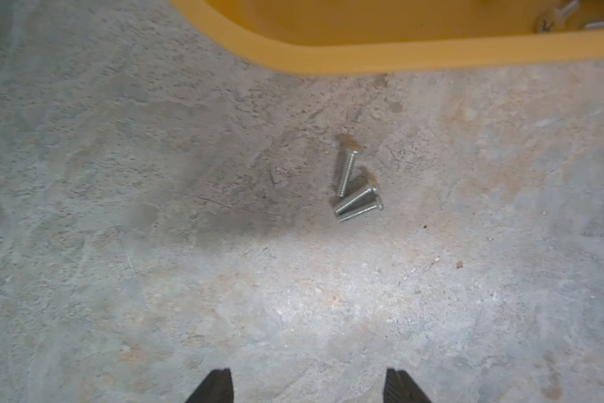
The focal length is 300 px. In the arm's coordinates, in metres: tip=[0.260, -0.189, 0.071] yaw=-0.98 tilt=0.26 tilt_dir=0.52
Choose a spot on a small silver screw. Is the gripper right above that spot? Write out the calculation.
Small silver screw: pixel (374, 204)
Going straight down, the gripper lands at: (310, 284)
Offset right in the image ≈ 0.031 m
Offset up in the image ≈ 0.041 m
Image right, in the arm's axes = (cos(yaw), sin(yaw)) = (cos(-0.98), sin(-0.98)) = (0.557, -0.830)
Image up, in the arm's axes = (-sin(yaw), cos(yaw)) = (0.830, 0.557)
Move = offset right · image right + offset up · image up = 0.031 · (0.557, -0.830) + 0.041 · (0.830, 0.557) = (0.051, -0.003) m
New position = tip + move = (0.260, -0.189) + (0.051, -0.003) = (0.311, -0.192) m
Distance to move = √(0.051² + (-0.003)²) = 0.051 m
Lined up (within 0.02 m)? 0.051 ≥ 0.02, so no
